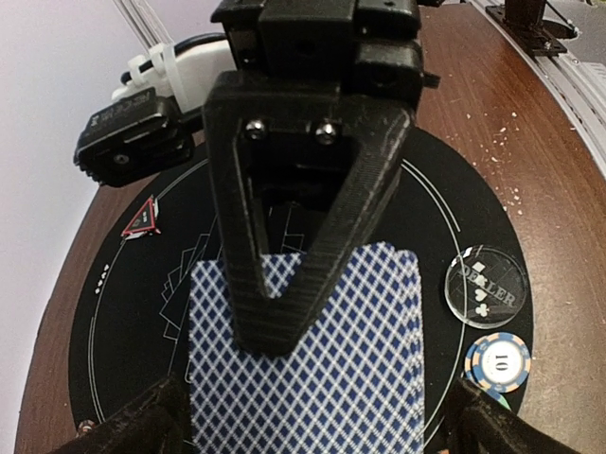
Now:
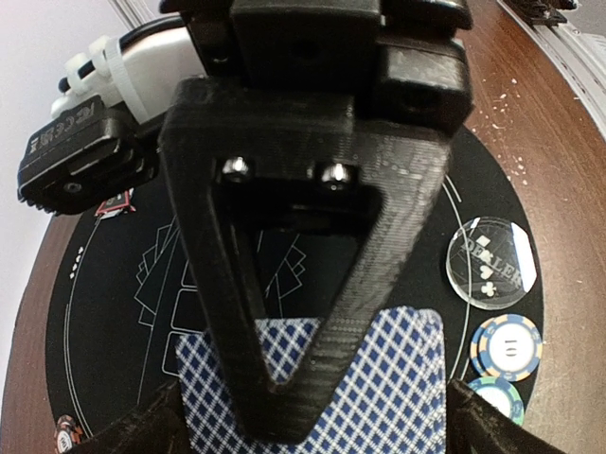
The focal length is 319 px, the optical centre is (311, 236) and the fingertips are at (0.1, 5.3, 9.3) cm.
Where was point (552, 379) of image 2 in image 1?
[541, 392]
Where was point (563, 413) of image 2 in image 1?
[551, 423]
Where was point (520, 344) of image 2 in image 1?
[510, 359]
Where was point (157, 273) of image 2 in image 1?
[182, 292]
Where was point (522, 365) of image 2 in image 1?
[511, 378]
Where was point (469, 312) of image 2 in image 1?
[464, 331]
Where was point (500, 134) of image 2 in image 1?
[498, 167]
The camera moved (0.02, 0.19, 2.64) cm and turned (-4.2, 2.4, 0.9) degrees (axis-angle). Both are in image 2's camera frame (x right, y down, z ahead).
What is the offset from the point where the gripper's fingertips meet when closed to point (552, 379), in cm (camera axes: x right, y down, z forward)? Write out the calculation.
In image 1: (541, 392)
Lens distortion: too large to triangulate
Estimated depth ~ 13.9 cm
Right of the camera ~ 14.3 cm
Down from the camera ~ 8.5 cm
Offset = (right, down, depth) - fingertips = (14.3, 8.5, 13.9) - (0.1, 5.3, 9.3) = (14.2, 3.2, 4.6) cm
Would the fingertips close on that exact spot? no
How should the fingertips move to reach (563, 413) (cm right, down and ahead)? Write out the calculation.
In image 1: (551, 423)
Lens distortion: too large to triangulate
Estimated depth ~ 12.6 cm
Right of the camera ~ 14.7 cm
Down from the camera ~ 10.4 cm
Offset = (right, down, depth) - fingertips = (14.7, 10.4, 12.6) - (0.1, 5.3, 9.3) = (14.6, 5.1, 3.3) cm
Would the fingertips close on that exact spot? no
